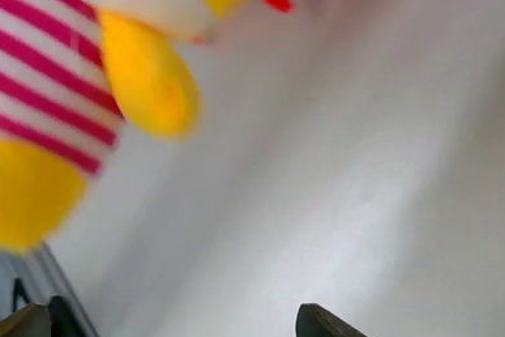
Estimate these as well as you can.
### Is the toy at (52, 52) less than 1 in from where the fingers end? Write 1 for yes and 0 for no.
0

